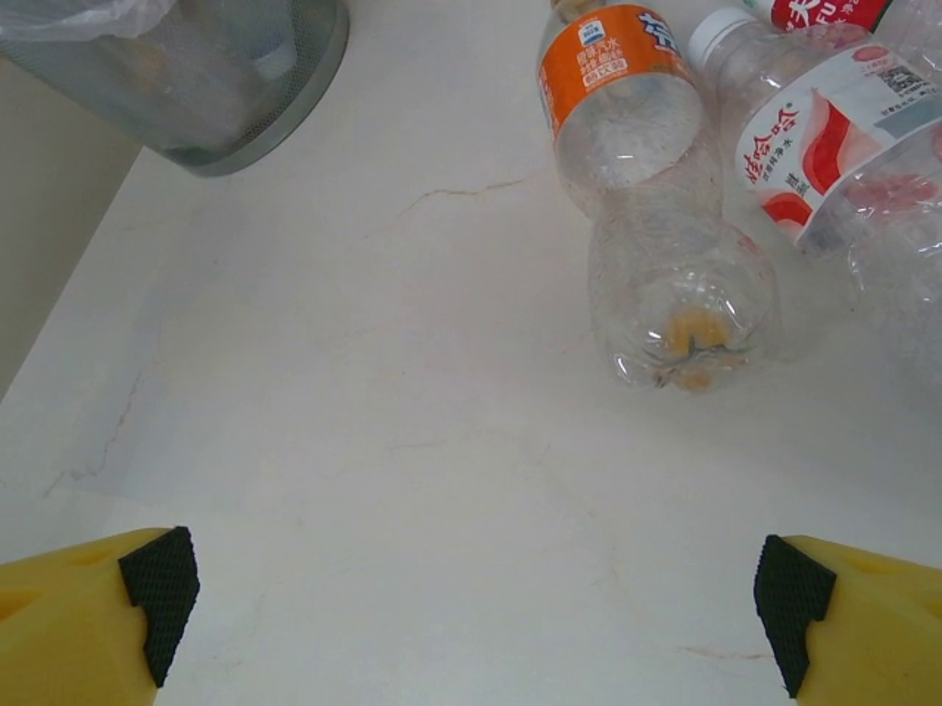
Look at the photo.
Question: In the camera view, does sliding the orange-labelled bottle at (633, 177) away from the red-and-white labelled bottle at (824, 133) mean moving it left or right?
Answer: left

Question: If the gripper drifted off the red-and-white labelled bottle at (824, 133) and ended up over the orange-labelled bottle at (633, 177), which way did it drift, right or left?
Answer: left

